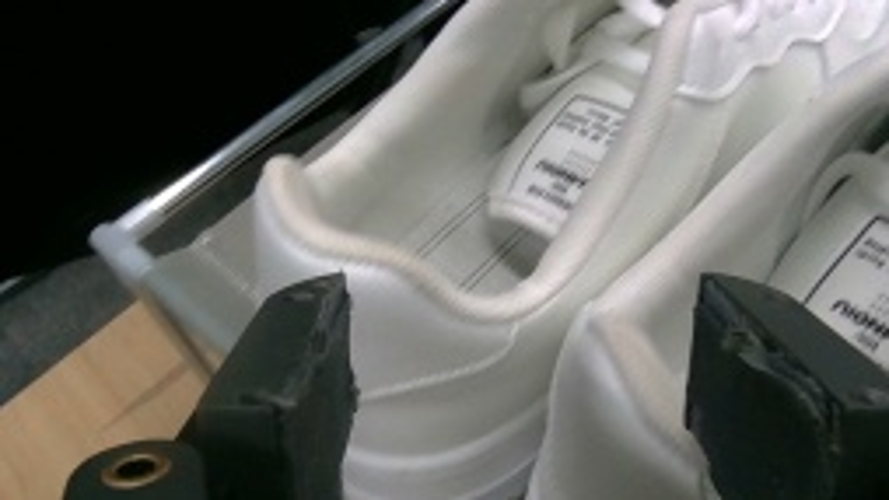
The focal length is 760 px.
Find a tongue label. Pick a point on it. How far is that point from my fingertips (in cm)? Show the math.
Where the fingertips would meet: pixel (520, 337), depth ≈ 11.2 cm
Tongue label: pixel (568, 138), depth ≈ 22.4 cm
Forward = object depth - fingertip depth = 22.4 - 11.2 = 11.2 cm
Right of the fingertips ≈ 2.3 cm
Down from the fingertips ≈ -5.2 cm
Distance = √(forward² + right² + down²) = √(11.2² + 2.3² + (-5.2)²) = 12.6 cm
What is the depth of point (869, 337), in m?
0.18
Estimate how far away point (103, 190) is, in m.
1.34
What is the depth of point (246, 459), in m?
0.07
